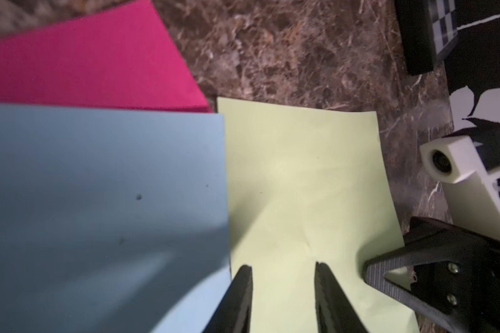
> Quick one: lateral offset from the jaws to the blue paper located at (x=107, y=242)?
2.6 inches to the left
> Quick one: lateral offset from the jaws to the light green paper located at (x=309, y=201)?
0.8 inches to the right
> What's the along-axis gap between the gripper tips and the light green paper located at (x=309, y=201)?
2.1 inches
